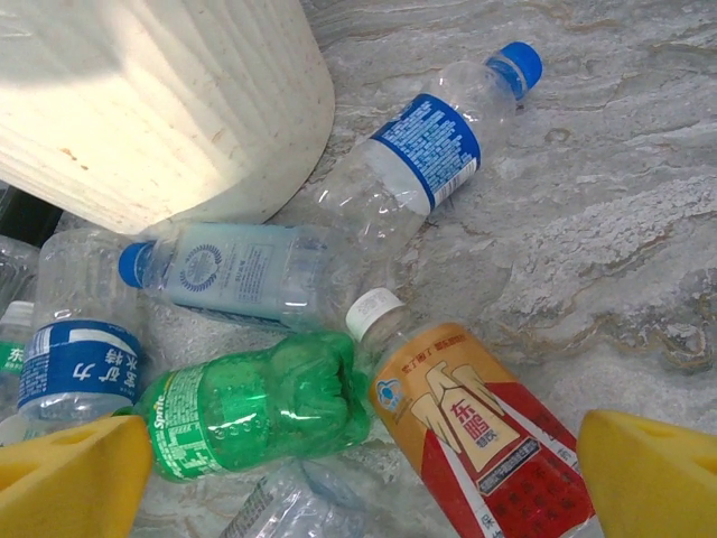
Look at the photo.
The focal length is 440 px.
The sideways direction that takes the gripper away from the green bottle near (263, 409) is right.
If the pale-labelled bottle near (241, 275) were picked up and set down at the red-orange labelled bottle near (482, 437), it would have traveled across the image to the right.
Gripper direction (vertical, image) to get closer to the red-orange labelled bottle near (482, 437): down.
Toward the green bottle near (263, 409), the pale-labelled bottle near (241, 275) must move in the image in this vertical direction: down.
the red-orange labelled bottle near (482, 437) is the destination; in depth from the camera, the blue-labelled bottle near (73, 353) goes closer
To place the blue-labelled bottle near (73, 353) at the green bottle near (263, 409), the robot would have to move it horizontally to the right in the image.
